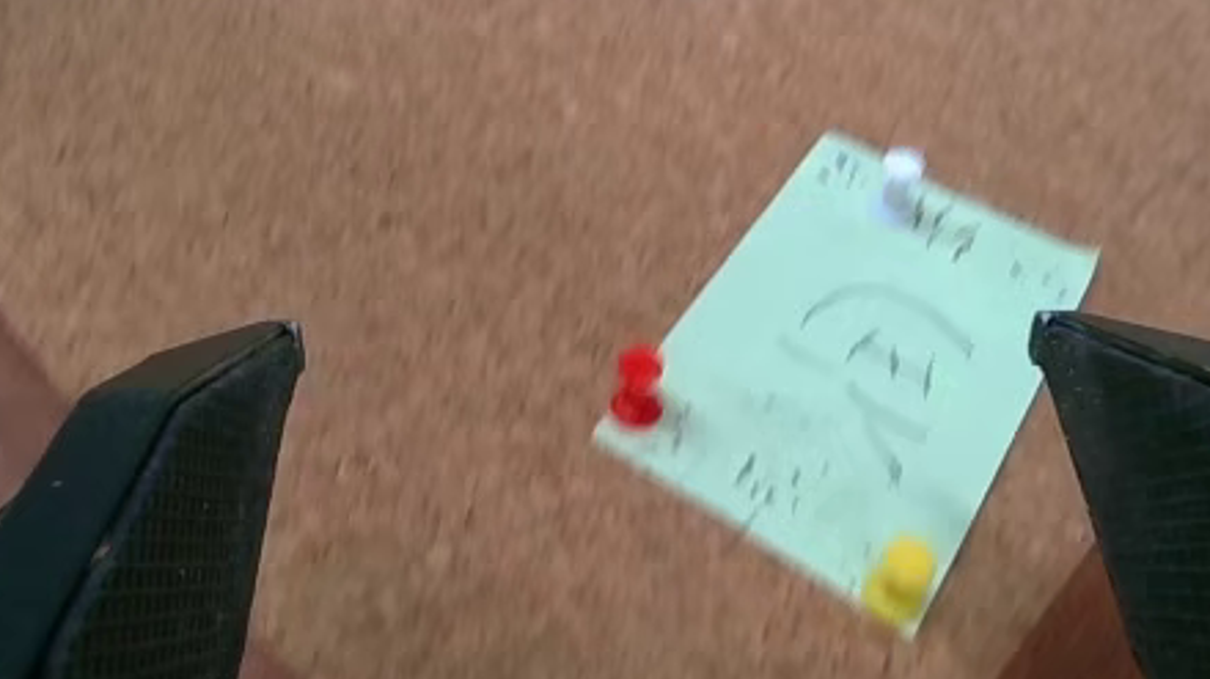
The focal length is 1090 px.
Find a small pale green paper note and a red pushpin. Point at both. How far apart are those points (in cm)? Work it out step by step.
Small pale green paper note: pixel (845, 391), depth ≈ 16.1 cm
Red pushpin: pixel (639, 408), depth ≈ 15.7 cm
Offset across the image ≈ 3.1 cm
Depth offset = 16.1 - 15.7 = 0.4 cm
Total distance = sqrt(offset across the image^2 + depth offset^2) = sqrt(3.1^2 + 0.4^2) = 3.1 cm
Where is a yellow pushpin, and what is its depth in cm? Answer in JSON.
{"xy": [895, 592], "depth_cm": 13.6}
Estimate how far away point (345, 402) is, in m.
0.157
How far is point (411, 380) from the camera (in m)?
0.160
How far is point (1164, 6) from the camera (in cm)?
22.2
